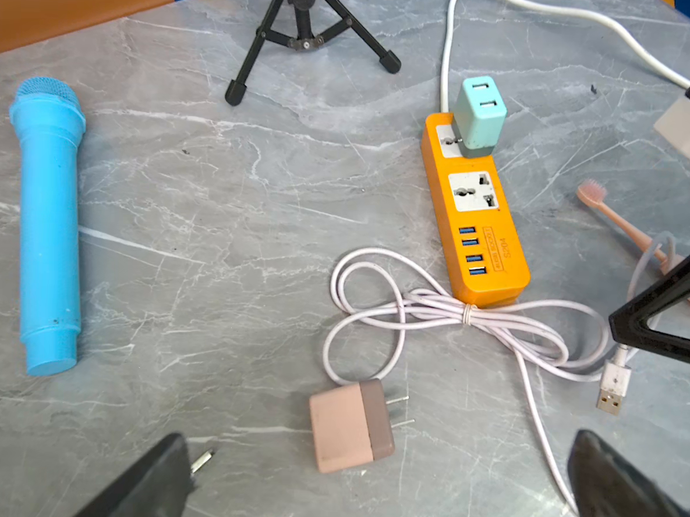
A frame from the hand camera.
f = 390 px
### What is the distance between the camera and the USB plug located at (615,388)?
Roughly 23.1 cm

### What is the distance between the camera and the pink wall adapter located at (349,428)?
Roughly 23.6 cm

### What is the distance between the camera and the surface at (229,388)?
Roughly 27.6 cm

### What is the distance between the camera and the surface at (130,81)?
Roughly 40.3 cm

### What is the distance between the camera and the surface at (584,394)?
Roughly 26.1 cm

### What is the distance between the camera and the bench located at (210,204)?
Roughly 33.8 cm

